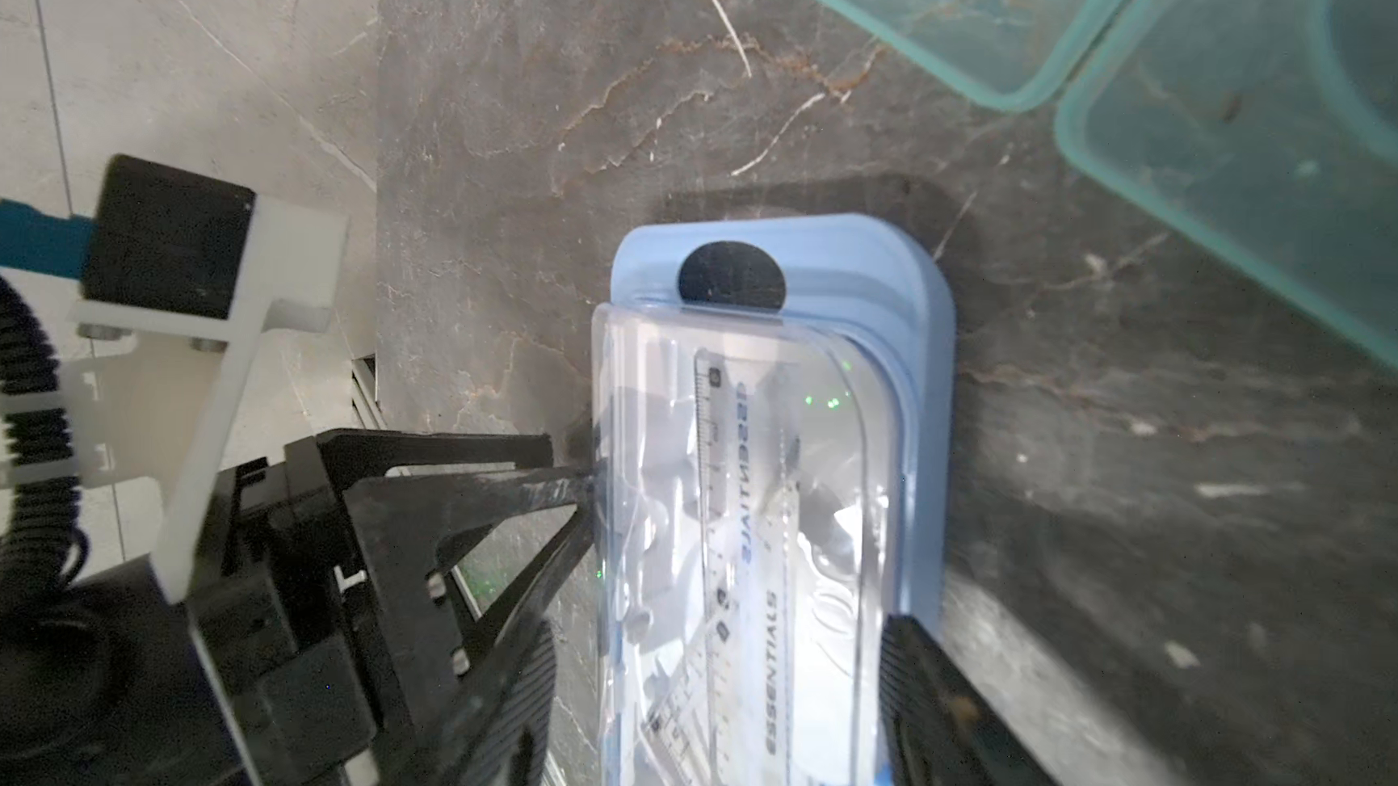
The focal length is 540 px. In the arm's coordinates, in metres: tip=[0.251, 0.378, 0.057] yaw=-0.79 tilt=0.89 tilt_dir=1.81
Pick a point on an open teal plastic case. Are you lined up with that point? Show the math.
Open teal plastic case: at (1233, 54)
Spot straight below the gripper: (806, 591)
Gap right in the image ≈ 0.059 m
Gap up in the image ≈ 0.087 m
Image right, in the arm's axes = (cos(yaw), sin(yaw)) = (cos(-0.79), sin(-0.79)) = (0.704, -0.710)
Image up, in the arm's axes = (-sin(yaw), cos(yaw)) = (0.710, 0.704)
Move = gap right × image right + gap up × image up = 0.059 × (0.704, -0.710) + 0.087 × (0.710, 0.704) = (0.103, 0.019) m
Target = tip + move = (0.251, 0.378) + (0.103, 0.019) = (0.354, 0.397) m
Length of the move = √(0.103² + 0.019²) = 0.105 m
Lined up (within 0.02 m)? 0.105 ≥ 0.02, so no
